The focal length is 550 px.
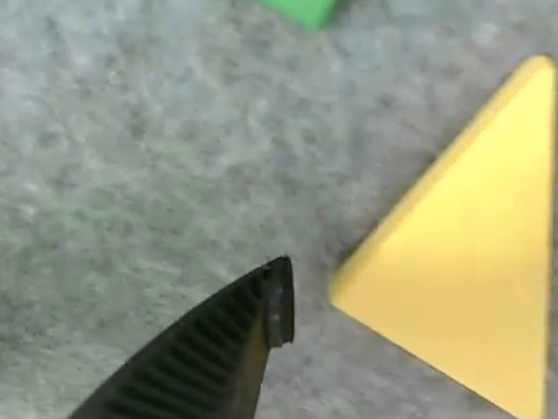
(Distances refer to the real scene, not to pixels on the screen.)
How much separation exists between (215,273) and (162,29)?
0.06 metres

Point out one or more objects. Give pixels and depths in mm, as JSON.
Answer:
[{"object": "yellow triangle", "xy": [473, 274], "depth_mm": 123}]

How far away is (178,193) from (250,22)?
43 mm

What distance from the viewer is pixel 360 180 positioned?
125 mm

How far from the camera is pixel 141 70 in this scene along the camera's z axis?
11.8cm

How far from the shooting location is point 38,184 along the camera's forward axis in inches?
5.20

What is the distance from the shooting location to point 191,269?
0.14 meters

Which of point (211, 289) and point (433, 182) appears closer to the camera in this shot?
point (433, 182)

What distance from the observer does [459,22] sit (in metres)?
0.11

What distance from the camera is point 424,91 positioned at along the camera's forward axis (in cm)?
11.3

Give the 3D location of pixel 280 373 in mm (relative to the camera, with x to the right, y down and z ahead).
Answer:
(1, 46, 155)

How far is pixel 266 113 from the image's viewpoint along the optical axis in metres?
0.12

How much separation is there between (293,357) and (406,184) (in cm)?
6.0

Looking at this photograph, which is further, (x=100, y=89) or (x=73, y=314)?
(x=73, y=314)

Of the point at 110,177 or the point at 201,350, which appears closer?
the point at 201,350

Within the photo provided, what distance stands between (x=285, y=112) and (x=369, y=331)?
65 mm

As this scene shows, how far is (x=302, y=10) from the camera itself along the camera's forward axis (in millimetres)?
100

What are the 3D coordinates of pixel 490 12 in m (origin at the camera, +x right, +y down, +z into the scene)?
(0.042, -0.039, 0.104)
